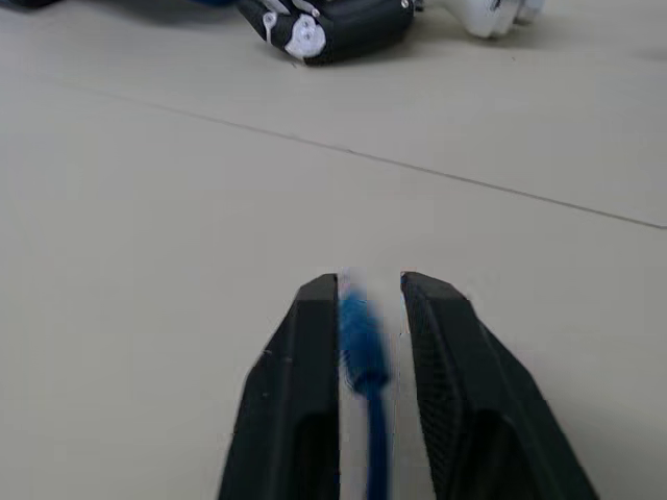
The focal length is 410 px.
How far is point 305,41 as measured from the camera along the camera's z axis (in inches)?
10.02

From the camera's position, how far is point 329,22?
0.825 ft

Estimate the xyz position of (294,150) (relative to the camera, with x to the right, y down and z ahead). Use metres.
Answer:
(-0.017, -0.050, 0.208)

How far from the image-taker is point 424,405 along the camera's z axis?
76 mm

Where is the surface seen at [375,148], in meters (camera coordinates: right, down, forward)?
(0.023, -0.050, 0.204)

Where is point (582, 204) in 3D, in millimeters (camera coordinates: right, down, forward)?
(105, -18, 170)

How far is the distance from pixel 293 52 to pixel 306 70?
0.014 m

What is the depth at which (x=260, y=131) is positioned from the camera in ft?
0.731

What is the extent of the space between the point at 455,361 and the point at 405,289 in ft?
0.092

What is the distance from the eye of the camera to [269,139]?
21.7 cm

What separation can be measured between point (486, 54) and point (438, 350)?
0.259 meters

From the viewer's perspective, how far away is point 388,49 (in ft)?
0.911

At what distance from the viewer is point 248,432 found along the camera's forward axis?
0.197 feet

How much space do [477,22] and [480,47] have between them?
0.051ft

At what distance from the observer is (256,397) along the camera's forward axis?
2.52 inches

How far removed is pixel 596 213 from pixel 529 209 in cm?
2.6

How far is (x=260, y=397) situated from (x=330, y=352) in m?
0.013

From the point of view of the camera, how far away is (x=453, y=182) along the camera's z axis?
7.15 inches
